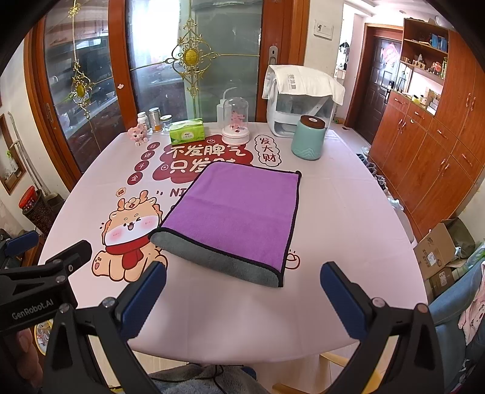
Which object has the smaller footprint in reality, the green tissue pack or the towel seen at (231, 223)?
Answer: the green tissue pack
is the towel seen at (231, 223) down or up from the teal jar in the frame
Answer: down
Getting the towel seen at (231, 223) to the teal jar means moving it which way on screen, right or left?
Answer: right
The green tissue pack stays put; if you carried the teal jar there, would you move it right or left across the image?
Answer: left
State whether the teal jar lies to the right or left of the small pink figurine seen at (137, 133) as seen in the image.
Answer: right
